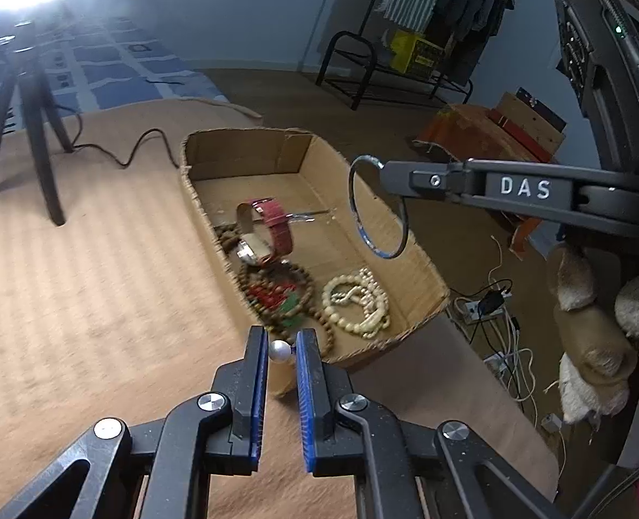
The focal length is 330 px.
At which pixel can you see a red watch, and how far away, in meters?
(276, 231), 0.260 meters

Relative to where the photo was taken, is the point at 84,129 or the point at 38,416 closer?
the point at 38,416

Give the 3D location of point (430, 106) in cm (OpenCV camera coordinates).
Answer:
(93.9, -123.0, 242.2)

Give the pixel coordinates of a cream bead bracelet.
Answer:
(357, 301)

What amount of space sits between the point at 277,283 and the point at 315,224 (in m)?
0.10

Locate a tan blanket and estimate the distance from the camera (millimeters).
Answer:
(8,317), 176 millimeters

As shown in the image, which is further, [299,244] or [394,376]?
[299,244]

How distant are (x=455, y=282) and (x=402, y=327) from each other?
0.73 m

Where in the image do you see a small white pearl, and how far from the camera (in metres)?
[280,351], 0.123 metres

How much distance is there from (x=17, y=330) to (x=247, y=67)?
188.8cm

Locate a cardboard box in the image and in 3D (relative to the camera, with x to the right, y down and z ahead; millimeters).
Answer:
[419, 263], at (95, 4, 307)

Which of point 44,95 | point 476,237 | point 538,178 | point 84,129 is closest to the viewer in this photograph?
point 538,178

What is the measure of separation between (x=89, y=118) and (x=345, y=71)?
7.046 ft

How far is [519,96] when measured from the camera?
1.41 meters

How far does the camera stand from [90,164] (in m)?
0.32

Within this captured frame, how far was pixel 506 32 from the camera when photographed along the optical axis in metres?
1.99

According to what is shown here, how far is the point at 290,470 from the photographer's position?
0.655 ft

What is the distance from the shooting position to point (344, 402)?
0.08m

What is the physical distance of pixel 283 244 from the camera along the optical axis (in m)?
0.27

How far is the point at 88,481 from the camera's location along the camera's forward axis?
4.1 centimetres

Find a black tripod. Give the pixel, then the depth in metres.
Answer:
[32, 128], 0.204 metres

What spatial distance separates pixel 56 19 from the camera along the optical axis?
533mm

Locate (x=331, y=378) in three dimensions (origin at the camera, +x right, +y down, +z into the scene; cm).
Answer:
(0.4, 3.5, 9.4)
